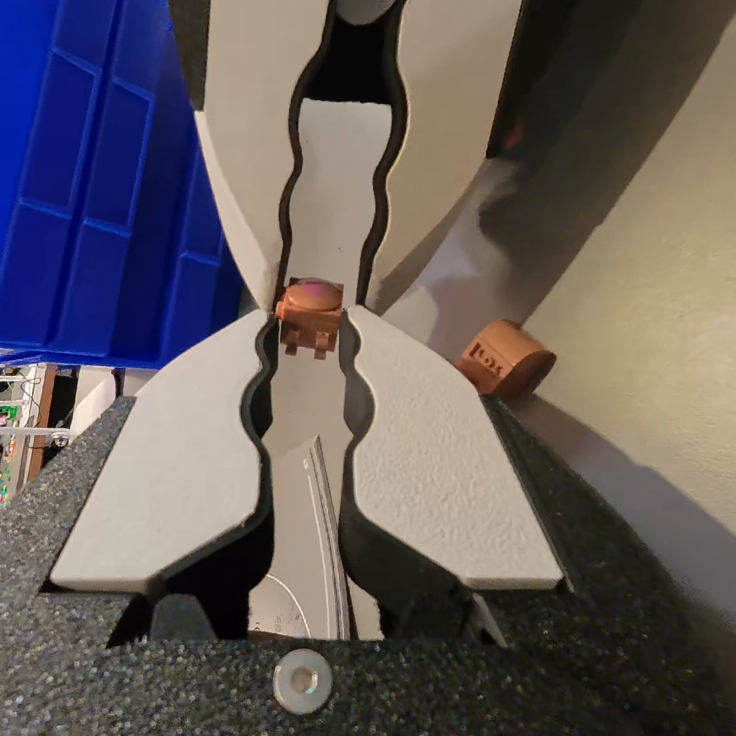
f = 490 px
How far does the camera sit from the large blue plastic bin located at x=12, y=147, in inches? 7.8 in.
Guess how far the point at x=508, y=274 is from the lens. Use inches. 6.5 in.
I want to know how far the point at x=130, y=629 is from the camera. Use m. 0.059 m.
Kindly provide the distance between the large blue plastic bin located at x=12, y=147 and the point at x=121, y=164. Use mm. 47 mm.
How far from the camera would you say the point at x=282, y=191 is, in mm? 120 mm.
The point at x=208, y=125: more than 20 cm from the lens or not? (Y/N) N.
